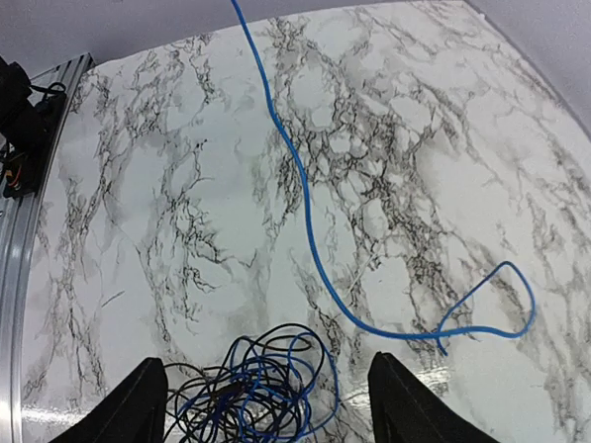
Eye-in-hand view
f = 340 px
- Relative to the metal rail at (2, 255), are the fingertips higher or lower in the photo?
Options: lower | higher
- lower
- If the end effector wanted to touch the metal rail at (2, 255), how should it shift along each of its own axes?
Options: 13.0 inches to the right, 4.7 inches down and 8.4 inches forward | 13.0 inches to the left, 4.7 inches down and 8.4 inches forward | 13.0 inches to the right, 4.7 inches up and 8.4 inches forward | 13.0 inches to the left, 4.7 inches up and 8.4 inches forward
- 13.0 inches to the left, 4.7 inches down and 8.4 inches forward
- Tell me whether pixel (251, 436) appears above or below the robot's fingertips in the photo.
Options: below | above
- below
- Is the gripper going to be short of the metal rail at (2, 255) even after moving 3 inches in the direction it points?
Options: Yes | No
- Yes
